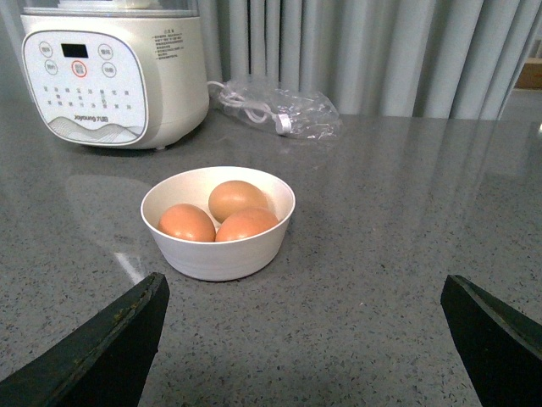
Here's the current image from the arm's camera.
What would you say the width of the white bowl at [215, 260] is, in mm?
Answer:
103 mm
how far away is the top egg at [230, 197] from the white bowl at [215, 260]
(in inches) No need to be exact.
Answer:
3 in
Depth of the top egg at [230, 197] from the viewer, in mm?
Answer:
282 mm
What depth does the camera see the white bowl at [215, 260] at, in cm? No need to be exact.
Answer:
23 cm
